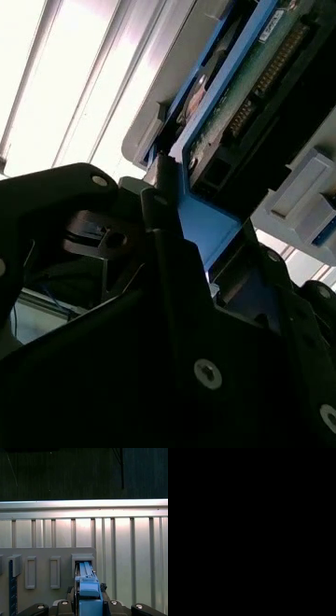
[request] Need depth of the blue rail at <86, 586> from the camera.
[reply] I'd estimate 122 mm.
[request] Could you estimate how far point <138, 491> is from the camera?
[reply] The depth is 1141 mm.
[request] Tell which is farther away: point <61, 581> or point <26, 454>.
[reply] Point <26, 454> is more distant.
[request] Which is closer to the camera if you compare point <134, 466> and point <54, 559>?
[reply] Point <54, 559> is closer.
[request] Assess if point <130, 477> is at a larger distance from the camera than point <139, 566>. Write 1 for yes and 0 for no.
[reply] 1
